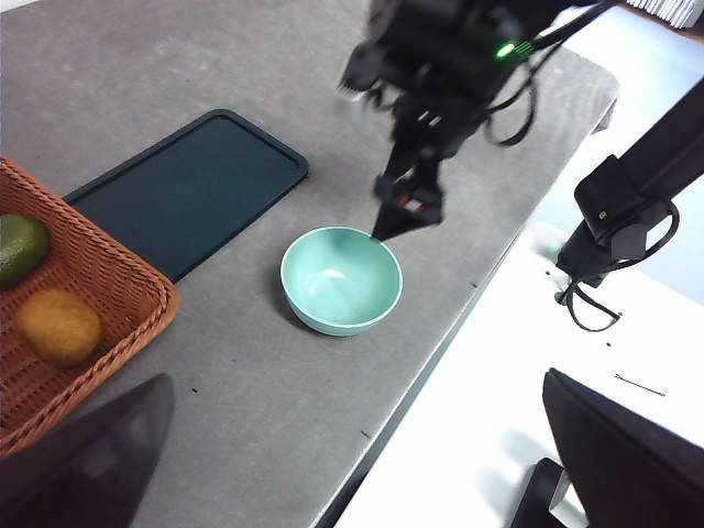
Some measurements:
Q: Identify the one closer to the camera: the surface at (482, 34) or the surface at (252, 509). Answer in a sentence.
A: Comparing the surface at (482, 34) with the surface at (252, 509), the nearer to the camera is the surface at (482, 34).
Q: Identify the one closer to the camera: the orange-brown fruit at pixel (61, 326) or the surface at (136, 201). Answer in a sentence.
A: Comparing the orange-brown fruit at pixel (61, 326) with the surface at (136, 201), the nearer to the camera is the orange-brown fruit at pixel (61, 326).
Q: Work out how far the surface at (548, 464) is from the camera's viewpoint. Answer in a sentence.
A: From the lens, the surface at (548, 464) is about 43.6 cm away.
